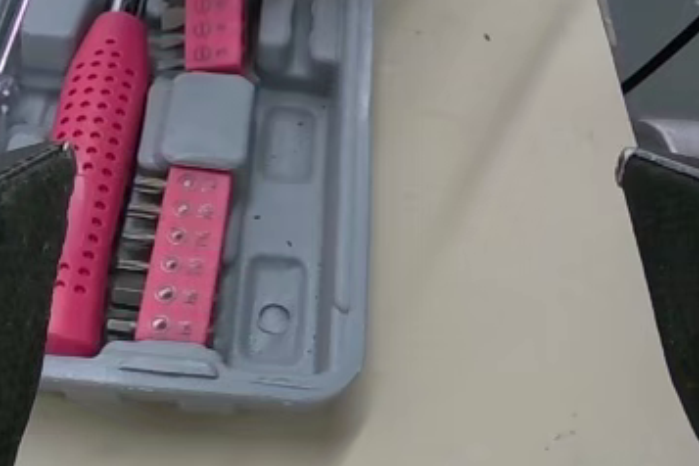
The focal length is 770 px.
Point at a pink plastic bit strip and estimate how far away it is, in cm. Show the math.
Position in the image: (179, 298)
Endpoints: (153, 251), (220, 262)
Apparent span = sqrt((220 - 153)**2 + (262 - 251)**2) = 68 px
Physical span ~ 1.6 cm
Depth = focal length * physical span / apparent span = 770 * 1.6 / 68 = 18.1 cm
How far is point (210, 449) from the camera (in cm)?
16.4
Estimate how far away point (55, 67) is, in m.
0.21
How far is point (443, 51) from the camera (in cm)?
23.8
